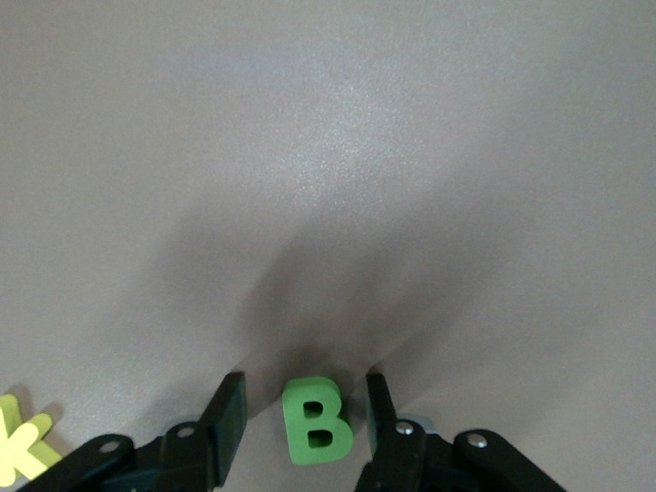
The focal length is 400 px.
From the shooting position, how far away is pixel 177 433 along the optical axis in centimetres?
11.3

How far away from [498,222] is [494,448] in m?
0.080

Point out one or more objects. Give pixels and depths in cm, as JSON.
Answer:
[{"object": "yellow letter", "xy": [21, 446], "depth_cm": 15.1}]

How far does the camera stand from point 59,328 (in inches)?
6.05

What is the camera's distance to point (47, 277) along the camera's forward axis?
0.499 ft

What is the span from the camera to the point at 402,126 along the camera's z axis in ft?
0.478

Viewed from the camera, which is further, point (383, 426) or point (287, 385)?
point (287, 385)

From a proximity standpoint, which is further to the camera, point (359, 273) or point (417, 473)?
point (359, 273)

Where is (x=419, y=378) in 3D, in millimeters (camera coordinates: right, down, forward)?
(35, 51, 154)

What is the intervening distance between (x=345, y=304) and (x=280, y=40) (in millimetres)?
101

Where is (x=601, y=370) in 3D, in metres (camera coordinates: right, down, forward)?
(0.106, 0.048, 0.153)

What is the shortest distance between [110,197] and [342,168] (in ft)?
0.291

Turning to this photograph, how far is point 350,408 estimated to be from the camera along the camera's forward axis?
0.510 feet

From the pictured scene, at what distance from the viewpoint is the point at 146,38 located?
144 mm

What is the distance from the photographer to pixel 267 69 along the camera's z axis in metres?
0.144

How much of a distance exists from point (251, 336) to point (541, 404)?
11.7cm

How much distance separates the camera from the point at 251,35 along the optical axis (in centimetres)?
14.3
